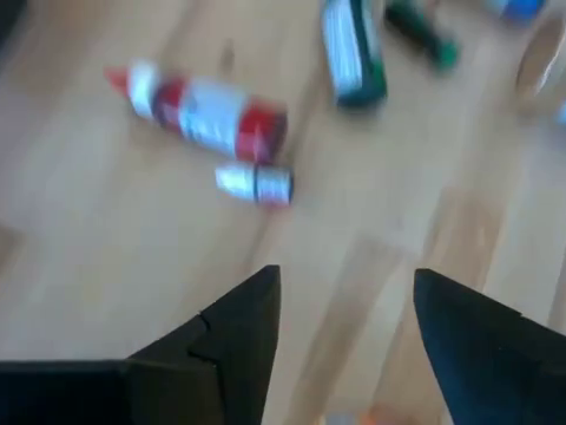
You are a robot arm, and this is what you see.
distance camera the green bottle at pixel 351,59
=> It's 9.1 inches away.
What distance is the spot at 501,110 from the camera at?
=> Maybe 9.9 inches.
Tell me the distance from the camera to the spot at 302,130.
=> Estimated at 10.2 inches.
